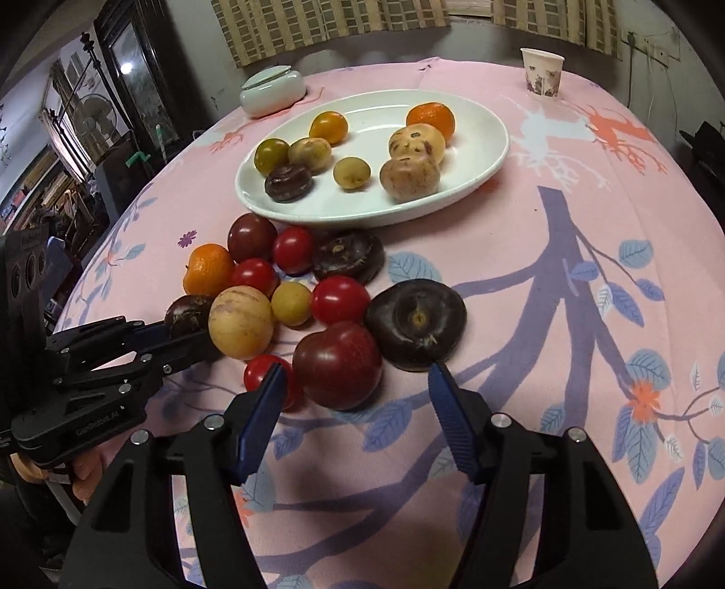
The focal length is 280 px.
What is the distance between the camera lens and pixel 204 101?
1123mm

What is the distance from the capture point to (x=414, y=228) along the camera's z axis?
18.5 centimetres

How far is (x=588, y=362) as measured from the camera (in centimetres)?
10.8

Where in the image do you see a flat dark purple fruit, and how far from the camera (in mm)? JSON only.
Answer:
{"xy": [417, 322], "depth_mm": 126}

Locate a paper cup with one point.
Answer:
(542, 73)

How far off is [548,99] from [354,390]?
47.6 centimetres

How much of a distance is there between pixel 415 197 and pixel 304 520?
0.657ft

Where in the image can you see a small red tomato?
(263, 374)

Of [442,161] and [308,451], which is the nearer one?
[308,451]

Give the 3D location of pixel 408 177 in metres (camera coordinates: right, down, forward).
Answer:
(0.032, -0.077, 0.167)

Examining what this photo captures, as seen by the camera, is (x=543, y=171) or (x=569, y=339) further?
(x=543, y=171)

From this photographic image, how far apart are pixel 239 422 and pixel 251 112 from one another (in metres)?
0.582

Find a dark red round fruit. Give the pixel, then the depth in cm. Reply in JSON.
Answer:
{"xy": [338, 365], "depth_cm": 11.0}

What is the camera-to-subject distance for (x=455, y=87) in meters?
0.331

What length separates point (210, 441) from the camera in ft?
0.200

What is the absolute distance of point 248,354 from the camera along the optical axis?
141 mm

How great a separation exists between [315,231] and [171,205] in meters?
0.288

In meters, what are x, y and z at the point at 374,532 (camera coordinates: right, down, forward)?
(0.007, 0.106, 0.091)

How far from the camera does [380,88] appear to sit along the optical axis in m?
0.379

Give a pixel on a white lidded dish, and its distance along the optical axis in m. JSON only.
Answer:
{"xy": [272, 89], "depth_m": 0.402}

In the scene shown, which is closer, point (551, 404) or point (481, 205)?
point (551, 404)

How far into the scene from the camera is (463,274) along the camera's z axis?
15.7 centimetres

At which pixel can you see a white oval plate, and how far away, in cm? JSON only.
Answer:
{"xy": [499, 150], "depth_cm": 17.4}
